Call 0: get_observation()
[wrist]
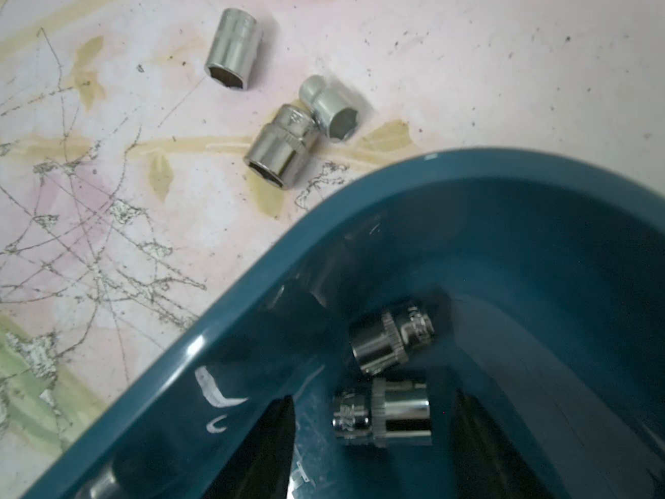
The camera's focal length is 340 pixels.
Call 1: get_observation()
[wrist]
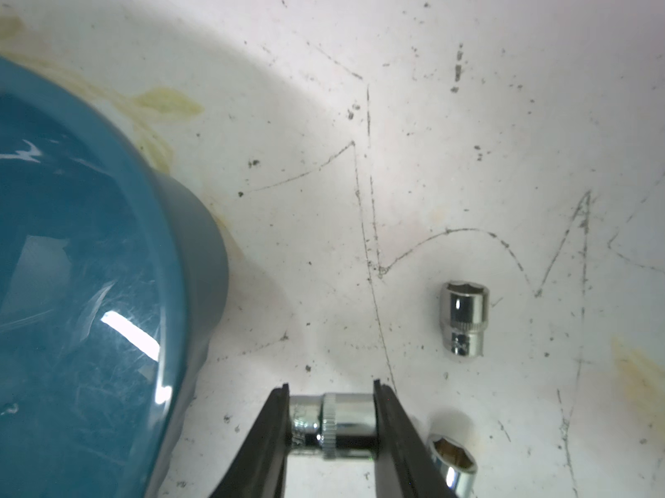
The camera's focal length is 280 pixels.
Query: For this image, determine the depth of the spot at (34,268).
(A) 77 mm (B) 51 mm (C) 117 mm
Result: (C)
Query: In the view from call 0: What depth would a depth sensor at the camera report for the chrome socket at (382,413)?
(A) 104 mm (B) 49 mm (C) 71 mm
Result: (A)
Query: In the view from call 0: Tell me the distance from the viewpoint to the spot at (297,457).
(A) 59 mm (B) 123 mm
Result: (B)
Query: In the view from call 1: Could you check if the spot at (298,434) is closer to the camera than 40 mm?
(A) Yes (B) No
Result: (B)
